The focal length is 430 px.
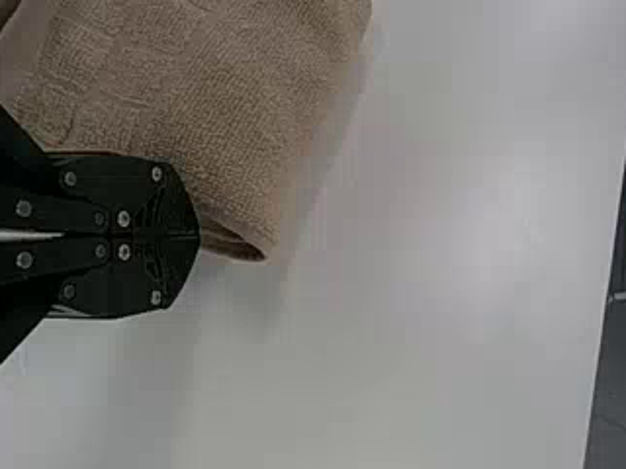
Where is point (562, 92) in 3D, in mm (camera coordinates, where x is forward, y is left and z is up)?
(332, -204, 116)

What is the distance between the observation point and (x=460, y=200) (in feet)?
0.901

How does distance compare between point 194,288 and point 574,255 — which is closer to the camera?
point 194,288

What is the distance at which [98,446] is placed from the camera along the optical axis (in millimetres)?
187

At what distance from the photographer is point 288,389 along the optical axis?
214mm

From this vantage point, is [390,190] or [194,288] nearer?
[194,288]

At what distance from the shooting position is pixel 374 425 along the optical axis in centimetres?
22.1

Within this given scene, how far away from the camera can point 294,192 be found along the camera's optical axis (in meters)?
0.242

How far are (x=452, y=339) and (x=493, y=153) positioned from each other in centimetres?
13.6

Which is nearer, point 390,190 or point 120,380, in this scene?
point 120,380

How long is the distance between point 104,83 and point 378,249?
0.543 ft

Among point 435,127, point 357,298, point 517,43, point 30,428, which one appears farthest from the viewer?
point 517,43

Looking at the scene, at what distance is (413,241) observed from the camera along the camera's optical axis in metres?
0.257

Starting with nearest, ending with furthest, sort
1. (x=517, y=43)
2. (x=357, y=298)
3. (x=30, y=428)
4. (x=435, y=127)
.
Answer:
(x=30, y=428) → (x=357, y=298) → (x=435, y=127) → (x=517, y=43)

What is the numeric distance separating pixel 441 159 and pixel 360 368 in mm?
145

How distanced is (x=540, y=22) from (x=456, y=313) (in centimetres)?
27.0

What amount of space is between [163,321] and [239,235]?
0.177ft

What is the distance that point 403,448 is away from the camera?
22.2 centimetres

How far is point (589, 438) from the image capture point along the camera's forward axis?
3.914 feet

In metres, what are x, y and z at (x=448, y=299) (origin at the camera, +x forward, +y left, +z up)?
(0.253, -0.083, -0.040)

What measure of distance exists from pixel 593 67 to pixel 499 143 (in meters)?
0.147

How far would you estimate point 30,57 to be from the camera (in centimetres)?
20.6

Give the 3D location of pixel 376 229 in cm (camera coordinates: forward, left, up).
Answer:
(25.1, -3.8, 0.3)
